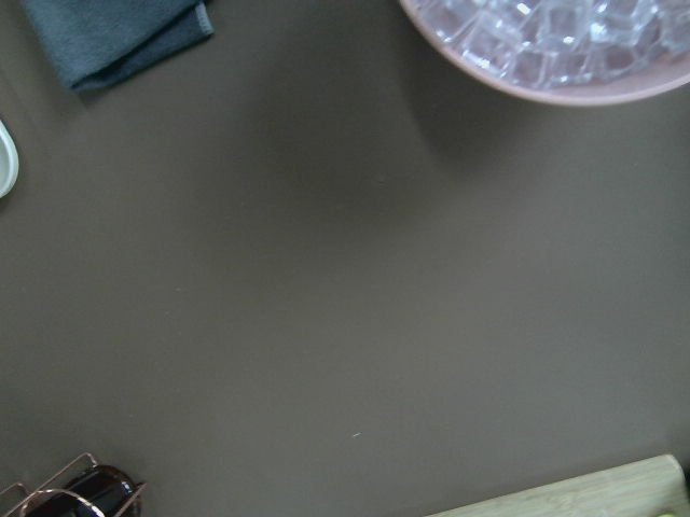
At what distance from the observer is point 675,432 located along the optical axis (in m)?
0.37

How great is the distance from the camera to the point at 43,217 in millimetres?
386

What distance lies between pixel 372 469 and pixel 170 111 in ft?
1.03

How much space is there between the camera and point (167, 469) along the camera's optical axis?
42.9 centimetres

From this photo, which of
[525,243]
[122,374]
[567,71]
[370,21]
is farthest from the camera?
[122,374]

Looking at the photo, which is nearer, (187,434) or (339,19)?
(339,19)

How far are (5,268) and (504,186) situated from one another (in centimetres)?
39.1

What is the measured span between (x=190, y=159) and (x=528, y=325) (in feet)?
0.89

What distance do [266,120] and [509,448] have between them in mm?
305

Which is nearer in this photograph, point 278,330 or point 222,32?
point 222,32

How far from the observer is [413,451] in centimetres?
39.5

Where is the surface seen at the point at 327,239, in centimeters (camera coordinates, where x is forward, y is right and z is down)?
(36.2, -1.4, -1.3)

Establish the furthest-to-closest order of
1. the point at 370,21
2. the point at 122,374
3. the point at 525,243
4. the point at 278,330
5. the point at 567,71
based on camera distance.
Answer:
the point at 122,374 > the point at 278,330 > the point at 525,243 > the point at 370,21 > the point at 567,71

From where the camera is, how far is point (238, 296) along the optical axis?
0.38 metres

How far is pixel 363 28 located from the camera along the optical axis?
0.32 m

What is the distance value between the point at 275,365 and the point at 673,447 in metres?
0.30

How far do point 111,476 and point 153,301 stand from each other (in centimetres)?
17.0

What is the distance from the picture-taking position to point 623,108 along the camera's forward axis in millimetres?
318

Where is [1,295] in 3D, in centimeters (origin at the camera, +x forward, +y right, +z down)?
(40.8, -28.3, 3.2)

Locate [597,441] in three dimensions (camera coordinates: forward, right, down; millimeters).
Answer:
(375, 190, 139)

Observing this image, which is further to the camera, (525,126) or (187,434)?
(187,434)

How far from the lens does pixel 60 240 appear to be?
1.276 ft

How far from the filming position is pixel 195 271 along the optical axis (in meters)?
0.38
